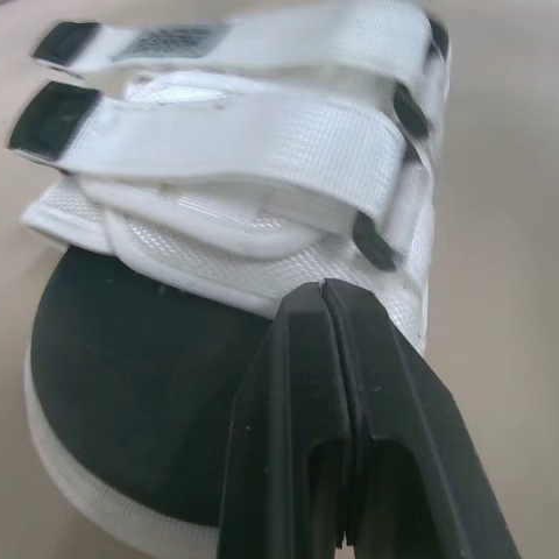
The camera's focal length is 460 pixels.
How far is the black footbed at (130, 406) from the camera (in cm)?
9.7
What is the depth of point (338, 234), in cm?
9.9
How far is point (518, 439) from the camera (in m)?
0.105
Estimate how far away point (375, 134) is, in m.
0.097
